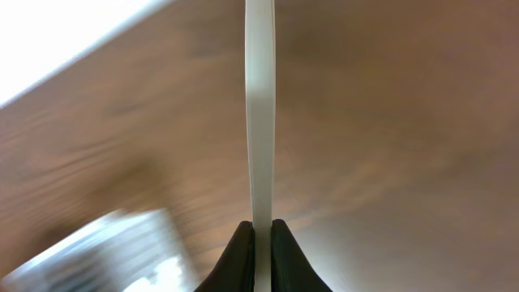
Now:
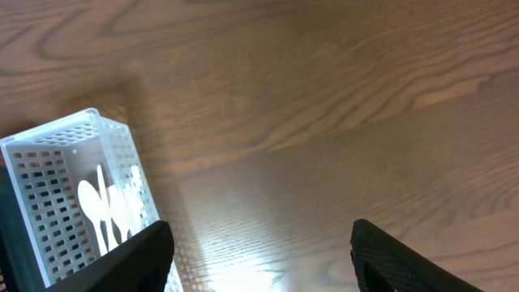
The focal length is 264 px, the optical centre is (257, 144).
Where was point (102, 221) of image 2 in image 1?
out of view
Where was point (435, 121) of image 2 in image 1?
out of view
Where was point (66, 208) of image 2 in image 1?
out of view
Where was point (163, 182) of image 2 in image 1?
[203, 274]
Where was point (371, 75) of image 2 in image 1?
[445, 89]
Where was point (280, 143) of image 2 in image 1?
[339, 203]
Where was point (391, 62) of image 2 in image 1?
[471, 63]
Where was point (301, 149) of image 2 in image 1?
[368, 207]
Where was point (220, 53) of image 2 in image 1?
[240, 105]
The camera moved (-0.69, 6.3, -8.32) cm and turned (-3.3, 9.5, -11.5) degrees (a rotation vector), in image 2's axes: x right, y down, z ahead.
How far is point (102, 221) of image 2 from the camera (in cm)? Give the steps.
Match in image 1: out of view, so can't triangulate
Depth by eye ≈ 38.1 cm
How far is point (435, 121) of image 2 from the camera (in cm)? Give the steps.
Match in image 1: out of view, so can't triangulate
Depth by eye ≈ 38.6 cm
